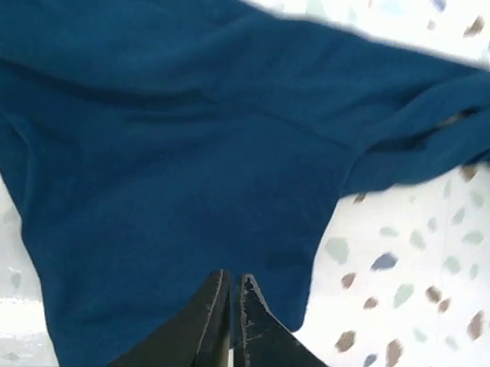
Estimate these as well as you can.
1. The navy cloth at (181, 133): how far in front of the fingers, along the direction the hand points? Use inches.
5.2 in.
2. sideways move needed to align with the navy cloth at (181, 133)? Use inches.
Left by 1.4 in.
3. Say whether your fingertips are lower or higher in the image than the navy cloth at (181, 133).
Lower.
